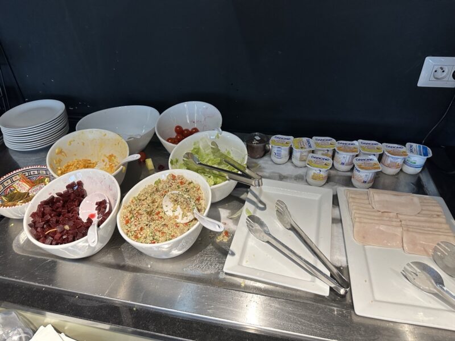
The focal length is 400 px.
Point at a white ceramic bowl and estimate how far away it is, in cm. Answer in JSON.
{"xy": [90, 186], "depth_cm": 90.1}
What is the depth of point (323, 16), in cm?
92.4
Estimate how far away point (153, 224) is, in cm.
78.7
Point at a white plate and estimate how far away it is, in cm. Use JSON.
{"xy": [268, 256], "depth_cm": 79.2}
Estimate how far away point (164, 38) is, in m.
1.04
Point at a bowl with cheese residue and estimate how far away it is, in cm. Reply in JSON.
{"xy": [89, 153], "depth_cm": 103.5}
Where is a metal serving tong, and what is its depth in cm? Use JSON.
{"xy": [289, 252], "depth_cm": 78.1}
